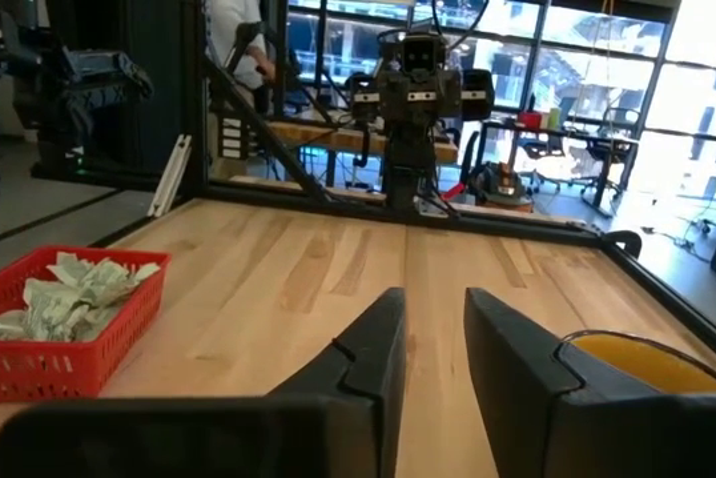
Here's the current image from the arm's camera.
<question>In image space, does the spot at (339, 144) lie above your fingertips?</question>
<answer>Yes.</answer>
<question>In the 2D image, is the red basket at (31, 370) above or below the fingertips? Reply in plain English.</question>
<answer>The red basket at (31, 370) appears below the fingertips in the 2D image.</answer>
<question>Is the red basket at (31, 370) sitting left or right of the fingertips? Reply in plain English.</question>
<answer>Left!</answer>
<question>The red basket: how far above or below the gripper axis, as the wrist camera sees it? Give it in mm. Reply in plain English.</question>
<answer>Offset is 122 millimetres down.</answer>
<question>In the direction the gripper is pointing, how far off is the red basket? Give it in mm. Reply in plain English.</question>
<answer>Roughly 134 millimetres.</answer>
